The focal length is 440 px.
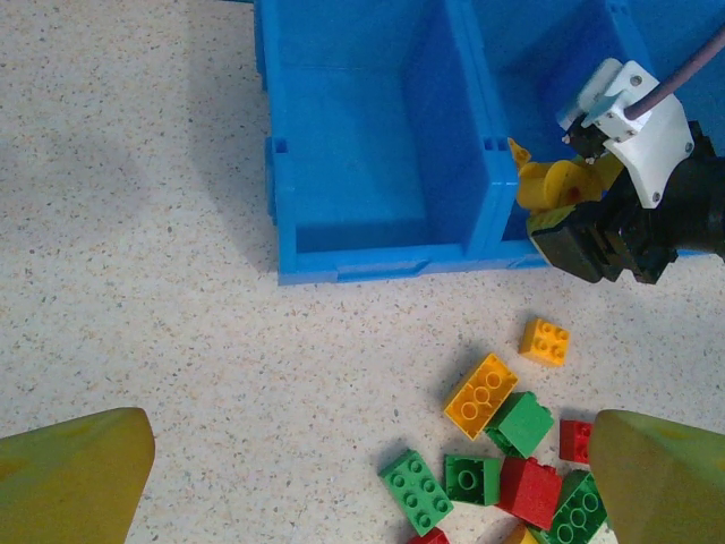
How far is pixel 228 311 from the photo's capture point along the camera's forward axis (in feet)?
1.14

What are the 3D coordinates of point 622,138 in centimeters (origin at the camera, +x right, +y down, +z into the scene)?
(14.4, -7.4, 24.3)

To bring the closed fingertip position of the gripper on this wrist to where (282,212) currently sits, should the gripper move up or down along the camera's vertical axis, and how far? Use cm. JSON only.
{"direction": "up", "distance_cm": 7.1}

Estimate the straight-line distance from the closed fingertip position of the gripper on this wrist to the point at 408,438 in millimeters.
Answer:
271

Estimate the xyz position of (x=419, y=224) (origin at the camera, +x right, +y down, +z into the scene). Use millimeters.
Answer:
(52, -42, 400)

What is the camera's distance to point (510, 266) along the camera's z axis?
1.239ft

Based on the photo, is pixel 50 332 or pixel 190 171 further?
pixel 190 171

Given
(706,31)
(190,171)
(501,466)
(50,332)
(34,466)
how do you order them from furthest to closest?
1. (706,31)
2. (190,171)
3. (501,466)
4. (50,332)
5. (34,466)

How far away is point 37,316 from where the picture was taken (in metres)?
0.32

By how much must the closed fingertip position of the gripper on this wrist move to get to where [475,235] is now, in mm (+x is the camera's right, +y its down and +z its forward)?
(82, -61, 231)

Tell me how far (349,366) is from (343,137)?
209 millimetres

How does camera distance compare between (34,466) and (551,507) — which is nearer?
(34,466)

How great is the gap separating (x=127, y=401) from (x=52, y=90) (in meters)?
0.27

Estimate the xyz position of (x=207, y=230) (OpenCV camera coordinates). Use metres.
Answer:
(-0.127, -0.033, 0.362)

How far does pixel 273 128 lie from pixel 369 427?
0.23m

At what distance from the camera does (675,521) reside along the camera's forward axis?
0.226 ft

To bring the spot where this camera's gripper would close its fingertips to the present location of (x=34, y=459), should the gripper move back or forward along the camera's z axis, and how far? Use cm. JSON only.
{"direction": "back", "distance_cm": 2.5}

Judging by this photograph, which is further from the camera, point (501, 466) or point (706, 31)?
point (706, 31)

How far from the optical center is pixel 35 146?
1.162 feet

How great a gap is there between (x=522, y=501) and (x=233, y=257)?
0.940 ft

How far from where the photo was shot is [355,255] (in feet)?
1.07

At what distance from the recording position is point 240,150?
0.39m

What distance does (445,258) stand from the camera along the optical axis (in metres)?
0.34

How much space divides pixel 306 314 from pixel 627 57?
13.43 inches

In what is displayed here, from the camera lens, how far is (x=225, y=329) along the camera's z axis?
0.34m

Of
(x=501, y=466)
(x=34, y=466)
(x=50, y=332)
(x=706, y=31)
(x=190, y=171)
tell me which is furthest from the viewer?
(x=706, y=31)

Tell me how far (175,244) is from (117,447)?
0.30 meters
